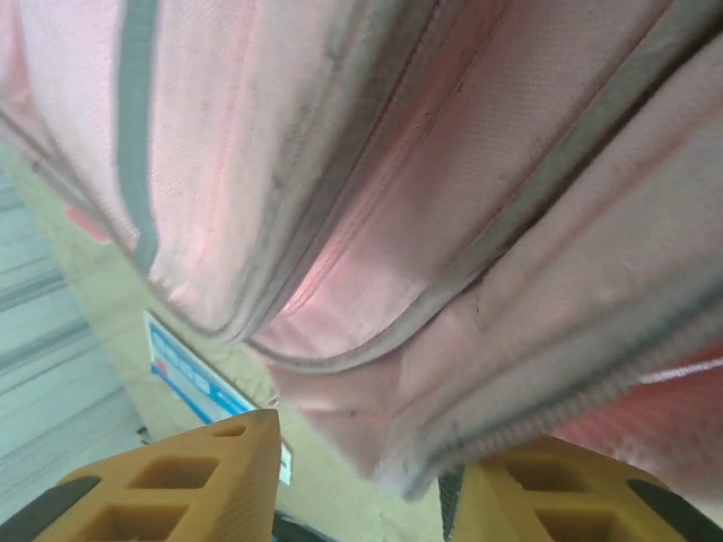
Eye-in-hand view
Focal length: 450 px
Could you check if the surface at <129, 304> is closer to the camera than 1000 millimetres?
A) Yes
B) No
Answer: A
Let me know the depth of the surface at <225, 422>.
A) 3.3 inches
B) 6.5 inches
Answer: A
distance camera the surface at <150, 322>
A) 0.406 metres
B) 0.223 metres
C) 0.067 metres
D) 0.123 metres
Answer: A
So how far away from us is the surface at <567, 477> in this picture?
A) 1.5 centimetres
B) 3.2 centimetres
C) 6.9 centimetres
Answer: C
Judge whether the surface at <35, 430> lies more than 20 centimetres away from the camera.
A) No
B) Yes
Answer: B
